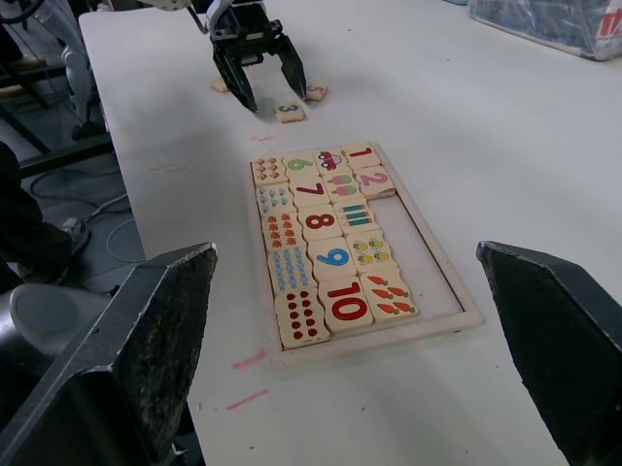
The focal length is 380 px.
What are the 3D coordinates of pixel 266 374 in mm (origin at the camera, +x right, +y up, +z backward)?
(-24, -78, -207)

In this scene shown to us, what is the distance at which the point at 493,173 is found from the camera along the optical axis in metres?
0.325

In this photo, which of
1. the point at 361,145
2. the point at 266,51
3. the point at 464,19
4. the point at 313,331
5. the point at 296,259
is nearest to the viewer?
the point at 313,331

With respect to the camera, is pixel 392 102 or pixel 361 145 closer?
pixel 361 145

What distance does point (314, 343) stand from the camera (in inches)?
8.55

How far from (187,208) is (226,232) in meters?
0.047

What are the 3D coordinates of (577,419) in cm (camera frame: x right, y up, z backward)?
(4.8, -3.4, -6.6)

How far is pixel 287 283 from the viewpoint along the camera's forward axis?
0.804 feet

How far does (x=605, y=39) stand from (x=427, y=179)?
0.367 m

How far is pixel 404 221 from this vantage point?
28.5 cm

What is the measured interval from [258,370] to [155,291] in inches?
6.11

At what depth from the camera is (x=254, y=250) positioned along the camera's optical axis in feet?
0.879

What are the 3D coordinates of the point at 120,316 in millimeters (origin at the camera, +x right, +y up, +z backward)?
(-32, -14, -63)

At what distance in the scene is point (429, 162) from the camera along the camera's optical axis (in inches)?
13.29

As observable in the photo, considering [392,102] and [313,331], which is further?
[392,102]

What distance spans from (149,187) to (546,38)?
22.08 inches

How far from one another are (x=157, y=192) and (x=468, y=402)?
0.273 meters

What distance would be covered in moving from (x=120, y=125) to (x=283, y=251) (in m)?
0.259

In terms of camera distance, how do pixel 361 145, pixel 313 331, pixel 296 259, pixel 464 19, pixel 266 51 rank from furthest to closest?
pixel 464 19
pixel 266 51
pixel 361 145
pixel 296 259
pixel 313 331

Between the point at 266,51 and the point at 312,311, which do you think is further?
the point at 266,51

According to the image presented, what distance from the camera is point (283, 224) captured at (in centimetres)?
28.2

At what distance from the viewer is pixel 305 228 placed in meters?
0.279

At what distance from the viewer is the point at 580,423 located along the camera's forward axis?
0.215 ft
